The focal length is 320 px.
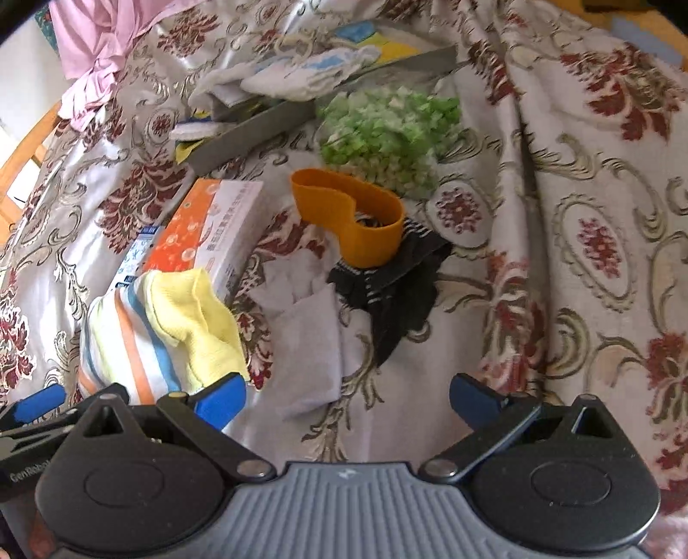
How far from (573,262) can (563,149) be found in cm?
10.5

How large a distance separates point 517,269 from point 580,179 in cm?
10.5

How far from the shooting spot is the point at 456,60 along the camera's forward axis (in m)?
0.300

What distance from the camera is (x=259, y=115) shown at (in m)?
0.292

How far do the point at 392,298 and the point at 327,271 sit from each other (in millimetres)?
60

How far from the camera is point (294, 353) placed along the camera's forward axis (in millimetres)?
210

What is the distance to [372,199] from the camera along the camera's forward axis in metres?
0.223

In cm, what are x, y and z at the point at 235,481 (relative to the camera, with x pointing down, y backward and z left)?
(3.6, -5.3, 2.2)

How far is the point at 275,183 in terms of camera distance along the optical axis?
29.9cm

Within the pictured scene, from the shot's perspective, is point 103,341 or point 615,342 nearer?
point 615,342

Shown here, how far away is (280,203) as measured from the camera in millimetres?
288

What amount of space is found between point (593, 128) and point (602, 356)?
0.647 ft

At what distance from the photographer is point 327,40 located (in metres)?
0.277

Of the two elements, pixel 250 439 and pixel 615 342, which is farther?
pixel 250 439

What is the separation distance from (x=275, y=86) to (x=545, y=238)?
285mm

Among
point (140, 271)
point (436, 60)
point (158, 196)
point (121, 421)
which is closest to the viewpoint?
point (121, 421)

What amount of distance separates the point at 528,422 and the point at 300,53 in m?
0.378

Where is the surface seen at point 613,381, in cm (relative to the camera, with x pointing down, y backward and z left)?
(4.8, -13.6, -15.7)

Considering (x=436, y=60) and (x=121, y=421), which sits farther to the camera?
(x=436, y=60)

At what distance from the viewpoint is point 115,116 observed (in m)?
0.438

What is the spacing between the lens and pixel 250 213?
0.255 meters

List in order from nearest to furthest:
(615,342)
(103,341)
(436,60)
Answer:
1. (615,342)
2. (103,341)
3. (436,60)

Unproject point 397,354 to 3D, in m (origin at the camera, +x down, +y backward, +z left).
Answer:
(0.034, -0.202, -0.031)
